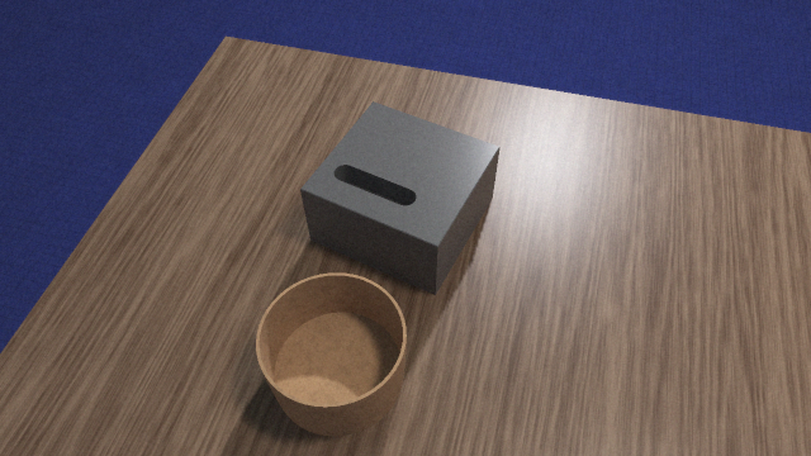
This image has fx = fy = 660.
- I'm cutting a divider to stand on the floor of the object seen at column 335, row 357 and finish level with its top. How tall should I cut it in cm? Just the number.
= 4
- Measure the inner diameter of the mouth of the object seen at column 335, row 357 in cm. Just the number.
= 7
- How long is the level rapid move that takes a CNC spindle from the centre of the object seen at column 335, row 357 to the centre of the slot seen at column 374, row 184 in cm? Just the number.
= 10
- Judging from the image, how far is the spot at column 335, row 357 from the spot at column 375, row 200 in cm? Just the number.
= 9
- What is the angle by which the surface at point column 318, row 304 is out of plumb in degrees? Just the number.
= 3
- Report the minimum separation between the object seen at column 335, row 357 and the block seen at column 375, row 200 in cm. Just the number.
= 3
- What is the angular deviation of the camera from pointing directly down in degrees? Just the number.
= 38
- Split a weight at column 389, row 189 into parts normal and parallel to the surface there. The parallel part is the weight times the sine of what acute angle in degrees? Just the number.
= 89
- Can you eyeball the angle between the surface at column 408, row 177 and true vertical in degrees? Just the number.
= 90
